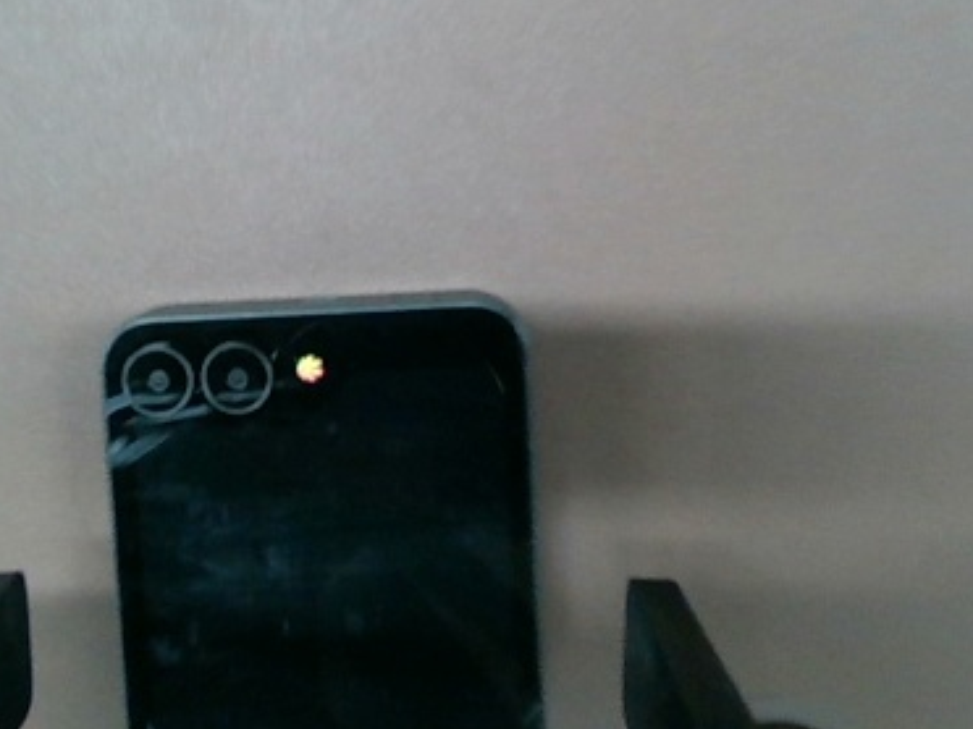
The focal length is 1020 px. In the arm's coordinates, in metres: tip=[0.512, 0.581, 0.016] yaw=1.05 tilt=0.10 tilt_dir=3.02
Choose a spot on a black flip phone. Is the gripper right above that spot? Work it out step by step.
Black flip phone: pixel (318, 460)
Spot straight below the gripper: (341, 581)
Offset right in the picture ≈ -0.004 m
Offset up in the picture ≈ 0.021 m
Picture right, in the arm's axes = (cos(yaw), sin(yaw)) = (cos(1.05), sin(1.05)) = (0.498, 0.867)
Picture up, in the arm's axes = (-sin(yaw), cos(yaw)) = (-0.867, 0.498)
Move = offset right × picture right + offset up × picture up = -0.004 × (0.498, 0.867) + 0.021 × (-0.867, 0.498) = (-0.020, 0.007) m
Target = tip + move = (0.512, 0.581) + (-0.020, 0.007) = (0.492, 0.588) m
Length of the move = √((-0.020)² + 0.007²) = 0.021 m
Lined up (within 0.02 m)? 0.021 ≥ 0.02, so no
